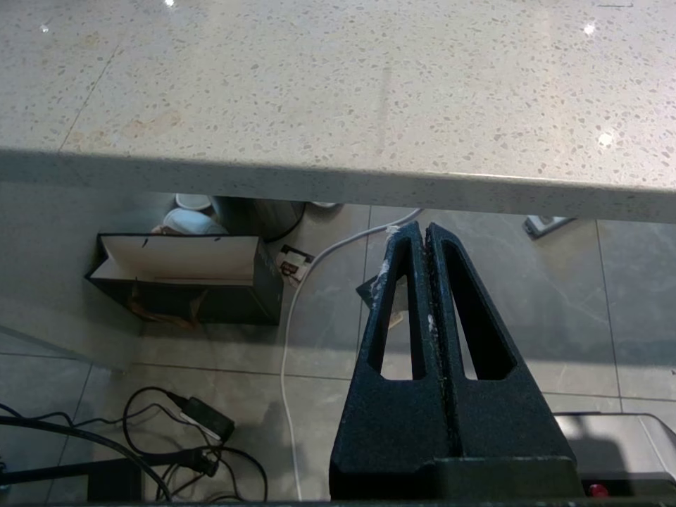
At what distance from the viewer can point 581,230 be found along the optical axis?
3.715 feet

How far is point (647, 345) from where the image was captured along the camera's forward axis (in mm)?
1000

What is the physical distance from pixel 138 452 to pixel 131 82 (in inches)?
34.10

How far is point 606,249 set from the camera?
1.10 m

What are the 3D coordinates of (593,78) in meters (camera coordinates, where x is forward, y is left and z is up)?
(0.282, -0.164, 0.113)

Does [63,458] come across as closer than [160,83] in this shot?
No

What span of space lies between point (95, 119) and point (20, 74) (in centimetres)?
7.2

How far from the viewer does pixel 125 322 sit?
39.11 inches

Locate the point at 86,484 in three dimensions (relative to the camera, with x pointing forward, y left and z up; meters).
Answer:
(0.913, 0.473, -0.438)

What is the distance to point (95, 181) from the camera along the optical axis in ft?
1.07

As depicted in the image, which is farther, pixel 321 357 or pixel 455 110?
pixel 321 357

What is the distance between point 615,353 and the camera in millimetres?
1000

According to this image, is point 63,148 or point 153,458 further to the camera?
point 153,458

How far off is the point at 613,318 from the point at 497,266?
0.970ft

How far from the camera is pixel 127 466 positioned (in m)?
0.90

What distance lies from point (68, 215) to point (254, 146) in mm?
670

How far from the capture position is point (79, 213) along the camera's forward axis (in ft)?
2.77

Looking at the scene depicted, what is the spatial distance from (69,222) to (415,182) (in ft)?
2.44

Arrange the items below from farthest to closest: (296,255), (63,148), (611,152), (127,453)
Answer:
(296,255), (127,453), (63,148), (611,152)

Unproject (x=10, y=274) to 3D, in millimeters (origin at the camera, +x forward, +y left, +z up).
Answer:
(733, 483, -31)

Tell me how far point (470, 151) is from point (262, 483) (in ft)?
2.88

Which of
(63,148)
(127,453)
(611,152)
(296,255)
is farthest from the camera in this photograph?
(296,255)

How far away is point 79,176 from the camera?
32.3 cm
